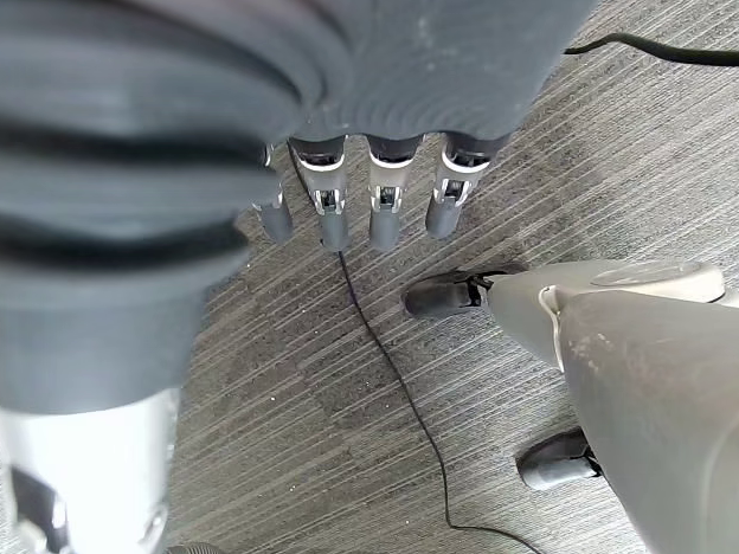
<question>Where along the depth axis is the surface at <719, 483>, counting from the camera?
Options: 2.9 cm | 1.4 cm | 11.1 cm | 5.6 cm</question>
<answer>11.1 cm</answer>
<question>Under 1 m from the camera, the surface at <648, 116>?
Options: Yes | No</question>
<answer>Yes</answer>
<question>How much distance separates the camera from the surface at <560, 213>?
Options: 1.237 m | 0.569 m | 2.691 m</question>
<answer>0.569 m</answer>
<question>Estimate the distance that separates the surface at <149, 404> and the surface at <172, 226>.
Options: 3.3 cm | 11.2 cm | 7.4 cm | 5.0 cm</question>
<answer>3.3 cm</answer>
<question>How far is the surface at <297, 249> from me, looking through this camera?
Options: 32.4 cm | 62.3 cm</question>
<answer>62.3 cm</answer>
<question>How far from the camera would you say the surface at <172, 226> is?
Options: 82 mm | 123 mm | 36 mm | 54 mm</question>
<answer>54 mm</answer>
